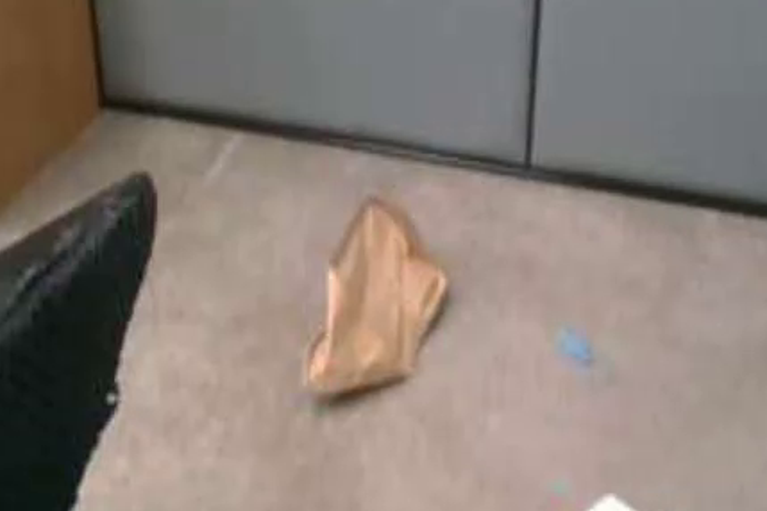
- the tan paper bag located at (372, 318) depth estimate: 83cm.
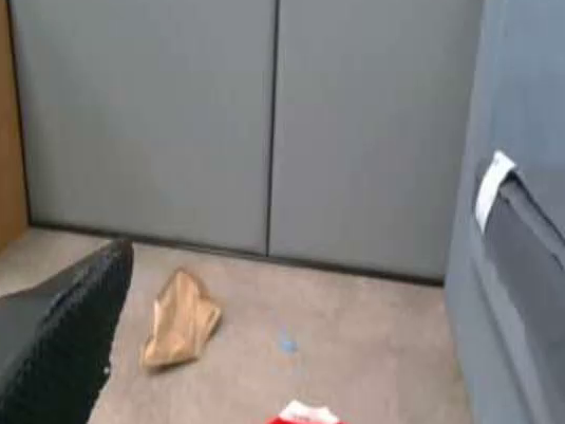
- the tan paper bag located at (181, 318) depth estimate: 94cm.
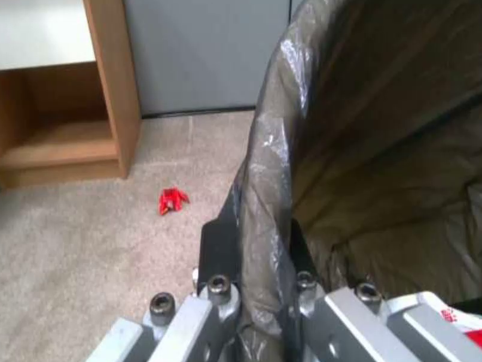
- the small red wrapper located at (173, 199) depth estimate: 84cm.
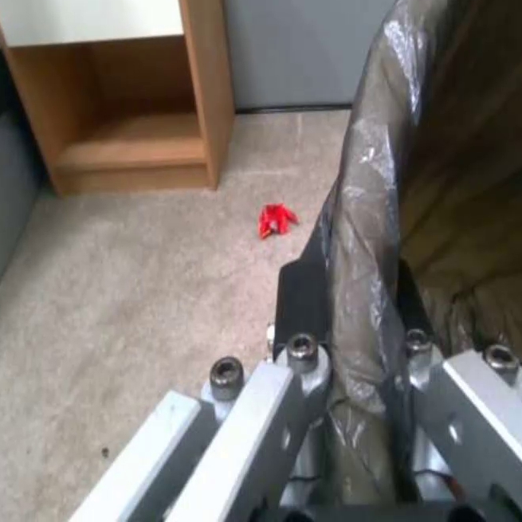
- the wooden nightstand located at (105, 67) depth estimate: 115cm.
